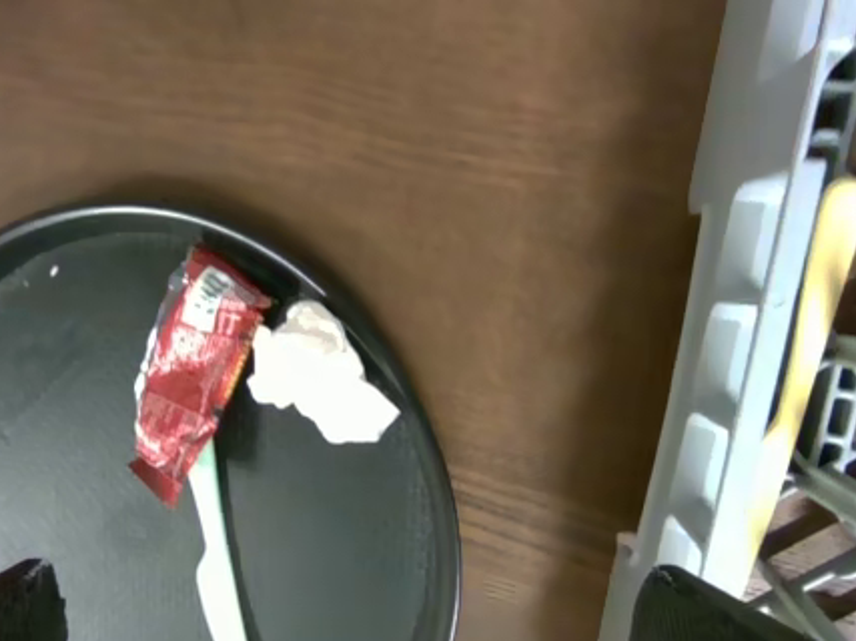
**Want the red wrapper farther from the image centre? Push it from which side, left or right?
1) left
2) right**
2)

**If I slice the image with a vertical cut through the gripper, which piece, right or left, would not contain the red wrapper?
1) left
2) right**
2)

